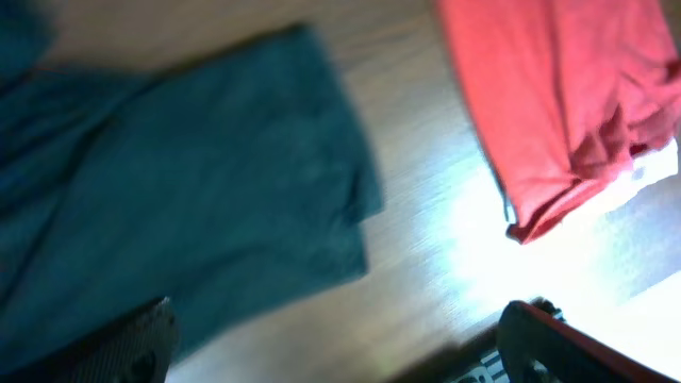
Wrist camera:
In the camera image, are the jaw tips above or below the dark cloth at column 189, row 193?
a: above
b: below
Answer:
b
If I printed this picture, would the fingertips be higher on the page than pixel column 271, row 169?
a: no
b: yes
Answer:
a
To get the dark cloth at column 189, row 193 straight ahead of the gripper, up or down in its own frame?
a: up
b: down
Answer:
b
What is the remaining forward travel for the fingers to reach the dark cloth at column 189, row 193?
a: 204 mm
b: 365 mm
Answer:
a
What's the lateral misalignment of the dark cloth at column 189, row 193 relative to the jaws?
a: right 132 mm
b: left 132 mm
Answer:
b
